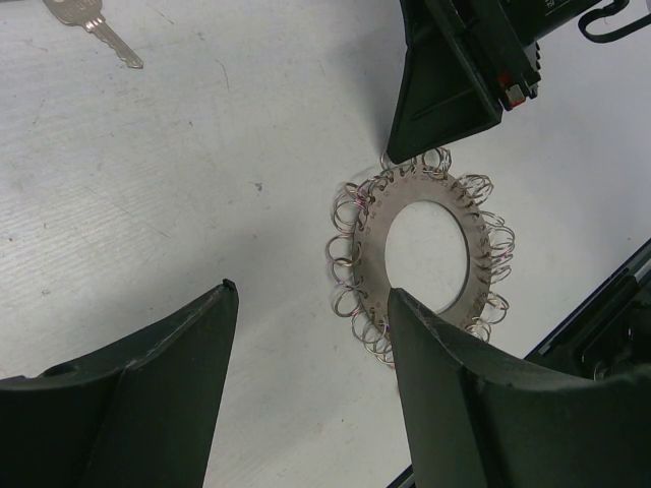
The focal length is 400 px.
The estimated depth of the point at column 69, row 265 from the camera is 197 millimeters.
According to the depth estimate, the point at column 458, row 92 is 229 millimeters from the camera.
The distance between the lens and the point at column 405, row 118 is 254 millimeters.
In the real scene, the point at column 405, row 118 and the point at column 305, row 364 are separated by 168 millimeters, point to point.
